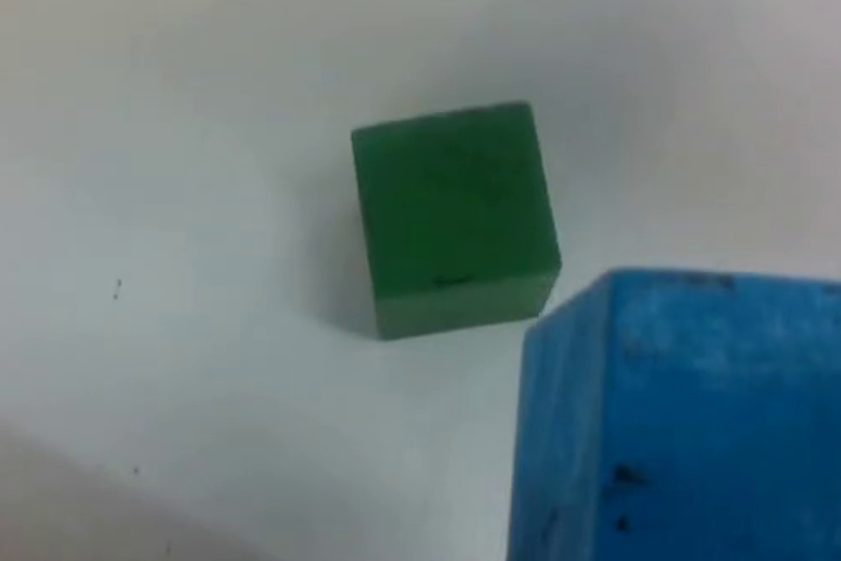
<question>How about the green cube at (457, 218), does it exceed 2 cm across? Write 1 for yes and 0 for no.</question>
<answer>1</answer>
<question>From the camera's point of view, which is nearer: the blue cube at (695, 493) or the green cube at (457, 218)?</question>
<answer>blue cube</answer>
